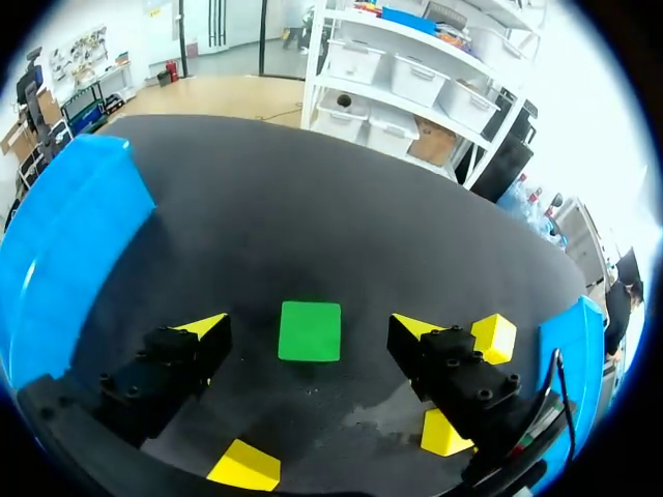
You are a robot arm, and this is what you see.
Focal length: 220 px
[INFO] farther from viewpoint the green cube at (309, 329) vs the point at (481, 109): The point at (481, 109)
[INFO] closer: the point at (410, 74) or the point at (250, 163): The point at (250, 163)
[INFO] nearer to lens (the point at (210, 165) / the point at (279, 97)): The point at (210, 165)
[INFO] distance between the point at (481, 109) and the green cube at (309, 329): 1.292 m
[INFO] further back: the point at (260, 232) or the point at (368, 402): The point at (260, 232)
